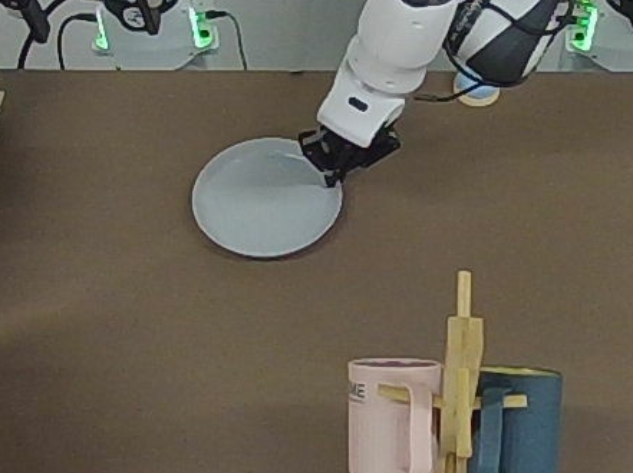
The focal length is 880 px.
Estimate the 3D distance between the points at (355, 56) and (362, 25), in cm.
4.0
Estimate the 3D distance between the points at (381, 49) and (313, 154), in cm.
20.4
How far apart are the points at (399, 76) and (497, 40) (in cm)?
10.8
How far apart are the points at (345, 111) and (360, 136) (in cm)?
3.2
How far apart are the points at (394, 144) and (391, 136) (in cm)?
1.0
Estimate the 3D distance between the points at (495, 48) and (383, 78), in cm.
12.1
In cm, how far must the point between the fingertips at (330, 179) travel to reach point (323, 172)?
2.4
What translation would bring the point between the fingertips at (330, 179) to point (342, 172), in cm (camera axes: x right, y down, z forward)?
1.7, -0.7, -2.7
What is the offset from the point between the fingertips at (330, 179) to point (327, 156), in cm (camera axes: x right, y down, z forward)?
0.0, -2.6, -4.8
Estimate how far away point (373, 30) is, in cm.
87.6
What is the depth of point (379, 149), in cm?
108.7
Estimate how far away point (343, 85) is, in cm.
93.3
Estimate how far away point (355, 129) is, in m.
0.921
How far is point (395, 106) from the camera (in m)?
0.939
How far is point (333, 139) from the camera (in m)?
1.031
